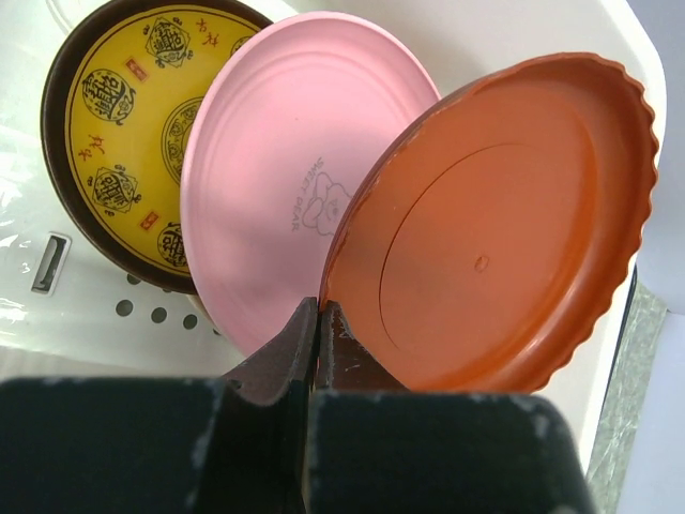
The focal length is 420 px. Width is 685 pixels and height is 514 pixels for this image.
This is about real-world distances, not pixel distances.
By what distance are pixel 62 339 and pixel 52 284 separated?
0.094 ft

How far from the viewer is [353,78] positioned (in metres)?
0.242

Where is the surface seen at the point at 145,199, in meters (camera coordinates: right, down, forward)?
(-0.098, -0.030, 0.209)

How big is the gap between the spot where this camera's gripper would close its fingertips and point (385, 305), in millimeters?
29

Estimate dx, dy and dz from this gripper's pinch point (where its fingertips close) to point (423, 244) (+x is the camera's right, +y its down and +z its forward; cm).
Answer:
(3.8, -2.4, 1.6)

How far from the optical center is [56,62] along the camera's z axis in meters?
0.178

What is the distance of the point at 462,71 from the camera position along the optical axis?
0.285 metres

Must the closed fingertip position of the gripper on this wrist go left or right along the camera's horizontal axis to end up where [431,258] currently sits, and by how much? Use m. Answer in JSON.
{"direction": "right", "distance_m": 0.043}

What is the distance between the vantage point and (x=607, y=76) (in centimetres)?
15.4

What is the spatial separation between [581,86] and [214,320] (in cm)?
17.8

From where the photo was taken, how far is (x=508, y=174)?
0.563 ft

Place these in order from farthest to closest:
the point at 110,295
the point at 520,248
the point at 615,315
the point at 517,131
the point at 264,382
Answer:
the point at 615,315 → the point at 110,295 → the point at 520,248 → the point at 517,131 → the point at 264,382

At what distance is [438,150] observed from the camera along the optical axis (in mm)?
148

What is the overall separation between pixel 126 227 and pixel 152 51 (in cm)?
8.7

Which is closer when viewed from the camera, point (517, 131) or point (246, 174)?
point (517, 131)

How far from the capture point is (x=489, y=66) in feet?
0.896

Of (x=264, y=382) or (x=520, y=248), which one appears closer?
(x=264, y=382)

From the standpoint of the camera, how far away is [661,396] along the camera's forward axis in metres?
0.740

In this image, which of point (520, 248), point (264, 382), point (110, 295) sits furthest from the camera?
point (110, 295)

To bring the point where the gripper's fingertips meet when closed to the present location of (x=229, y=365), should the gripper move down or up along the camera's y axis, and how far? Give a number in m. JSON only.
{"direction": "down", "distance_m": 0.048}

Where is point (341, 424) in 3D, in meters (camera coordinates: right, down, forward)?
(0.000, 0.012, 0.032)

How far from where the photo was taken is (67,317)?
0.210 m

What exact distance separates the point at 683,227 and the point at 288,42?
50.2cm

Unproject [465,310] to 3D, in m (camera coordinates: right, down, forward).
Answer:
(0.058, 0.023, 0.194)

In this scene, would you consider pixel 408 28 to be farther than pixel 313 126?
Yes

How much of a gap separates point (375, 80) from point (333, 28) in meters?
0.046

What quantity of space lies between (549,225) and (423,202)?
3.20 inches
